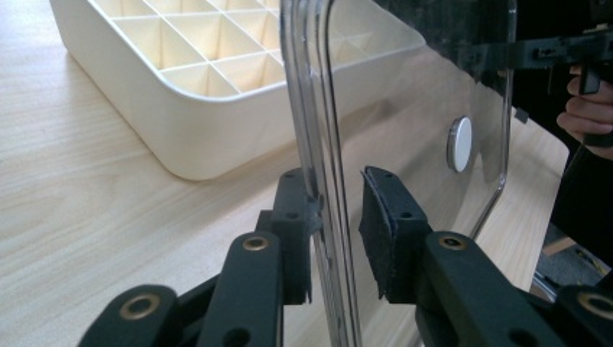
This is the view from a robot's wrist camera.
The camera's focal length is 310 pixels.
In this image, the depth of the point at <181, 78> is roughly 8 in.
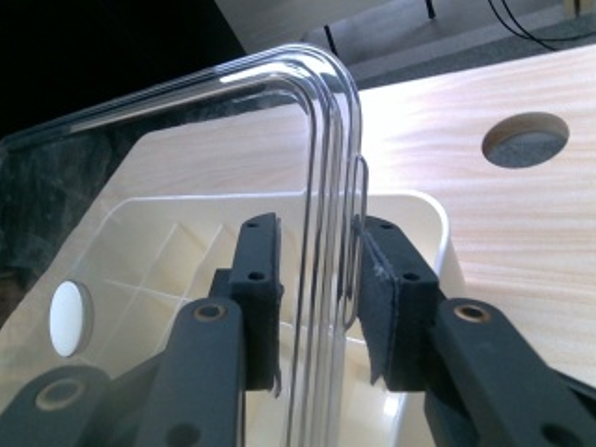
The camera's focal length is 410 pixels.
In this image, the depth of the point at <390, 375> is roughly 3 in.
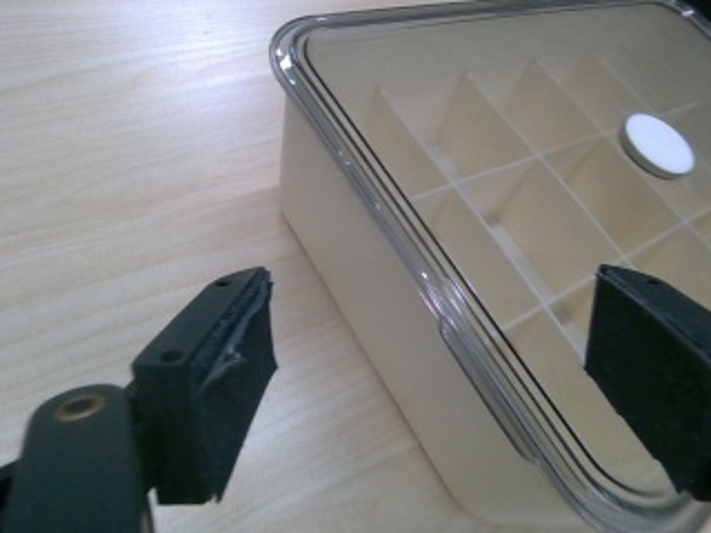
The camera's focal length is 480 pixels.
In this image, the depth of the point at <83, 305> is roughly 8 in.
